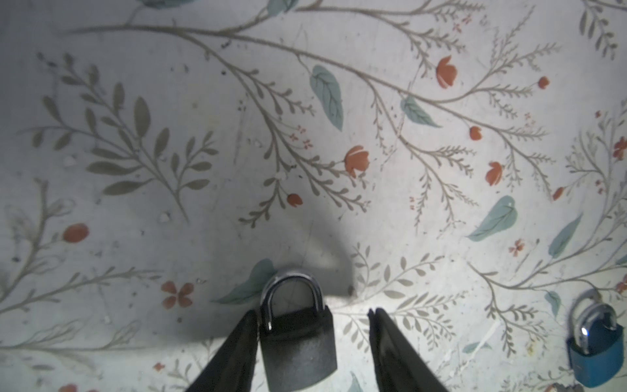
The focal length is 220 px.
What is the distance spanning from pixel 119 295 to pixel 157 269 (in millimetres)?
16

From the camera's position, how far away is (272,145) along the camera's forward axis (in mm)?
84

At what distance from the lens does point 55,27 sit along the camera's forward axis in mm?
63

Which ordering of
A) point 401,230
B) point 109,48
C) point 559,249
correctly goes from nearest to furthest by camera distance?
1. point 109,48
2. point 401,230
3. point 559,249

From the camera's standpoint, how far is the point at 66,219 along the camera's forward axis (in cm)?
7.3

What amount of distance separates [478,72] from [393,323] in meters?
0.11

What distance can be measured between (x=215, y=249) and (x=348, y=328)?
0.07 meters

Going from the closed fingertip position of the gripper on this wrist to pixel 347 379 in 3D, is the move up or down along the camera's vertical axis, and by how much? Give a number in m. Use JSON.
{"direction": "down", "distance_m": 0.040}

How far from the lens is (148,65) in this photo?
7.0cm

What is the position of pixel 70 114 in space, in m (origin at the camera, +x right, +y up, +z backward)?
(-0.075, 0.024, -0.068)

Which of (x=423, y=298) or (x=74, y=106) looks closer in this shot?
(x=74, y=106)

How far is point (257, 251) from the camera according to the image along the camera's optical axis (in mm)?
91

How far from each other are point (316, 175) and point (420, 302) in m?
0.09

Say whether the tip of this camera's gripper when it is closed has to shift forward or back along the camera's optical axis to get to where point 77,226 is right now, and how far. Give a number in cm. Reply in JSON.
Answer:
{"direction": "back", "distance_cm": 2.0}

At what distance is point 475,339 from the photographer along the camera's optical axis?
0.14 metres

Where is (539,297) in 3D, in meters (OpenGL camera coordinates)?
(0.148, -0.062, -0.144)

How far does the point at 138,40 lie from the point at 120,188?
0.147ft

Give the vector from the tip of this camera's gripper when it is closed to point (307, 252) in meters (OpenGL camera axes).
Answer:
(-0.002, 0.028, -0.003)

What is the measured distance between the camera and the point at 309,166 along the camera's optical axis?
89 mm

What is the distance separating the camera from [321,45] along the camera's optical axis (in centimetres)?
8.1

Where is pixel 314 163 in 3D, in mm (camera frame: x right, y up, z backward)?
(0, 13, -89)

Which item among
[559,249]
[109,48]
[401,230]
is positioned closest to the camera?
[109,48]

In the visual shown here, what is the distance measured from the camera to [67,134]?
0.07m

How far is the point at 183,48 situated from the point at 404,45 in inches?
3.22

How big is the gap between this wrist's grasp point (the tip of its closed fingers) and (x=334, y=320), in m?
0.02

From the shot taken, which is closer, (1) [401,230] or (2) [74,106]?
(2) [74,106]

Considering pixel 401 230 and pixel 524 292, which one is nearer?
pixel 401 230
